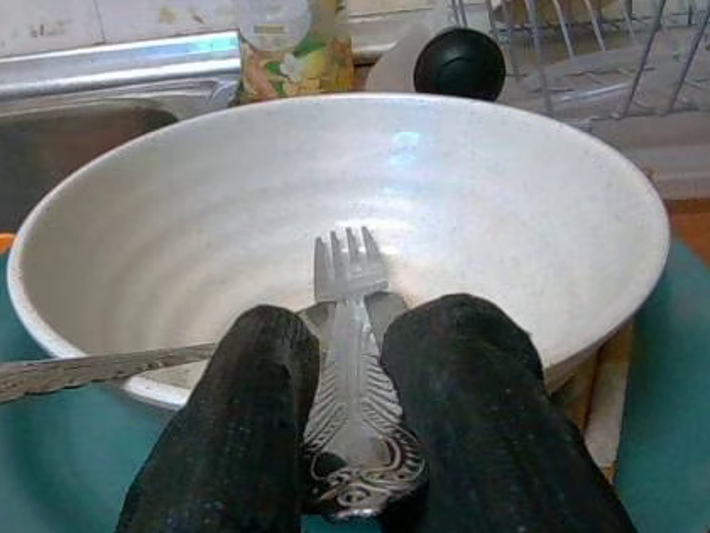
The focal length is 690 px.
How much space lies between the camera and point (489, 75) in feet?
1.161

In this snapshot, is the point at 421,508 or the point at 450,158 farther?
the point at 450,158

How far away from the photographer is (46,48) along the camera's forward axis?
1.937 ft

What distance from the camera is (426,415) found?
75 millimetres

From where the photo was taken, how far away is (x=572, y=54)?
1.463ft

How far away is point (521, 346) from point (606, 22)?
446 millimetres

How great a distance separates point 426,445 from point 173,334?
0.147 m

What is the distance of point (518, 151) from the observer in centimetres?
22.0

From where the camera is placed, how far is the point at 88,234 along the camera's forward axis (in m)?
0.196

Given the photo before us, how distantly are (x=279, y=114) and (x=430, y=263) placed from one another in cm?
7.7

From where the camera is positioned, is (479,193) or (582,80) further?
(582,80)

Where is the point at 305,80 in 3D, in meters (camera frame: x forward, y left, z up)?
(0.470, 0.035, 0.129)

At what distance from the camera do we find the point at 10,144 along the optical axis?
0.534 meters

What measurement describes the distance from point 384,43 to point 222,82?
0.133 metres

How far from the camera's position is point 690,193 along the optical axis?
30.9 centimetres

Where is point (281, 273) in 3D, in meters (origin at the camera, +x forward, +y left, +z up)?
(0.241, 0.027, -0.003)

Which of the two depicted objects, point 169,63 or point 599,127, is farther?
point 169,63

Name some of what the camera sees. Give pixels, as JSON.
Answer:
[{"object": "silver fork", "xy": [345, 295]}]
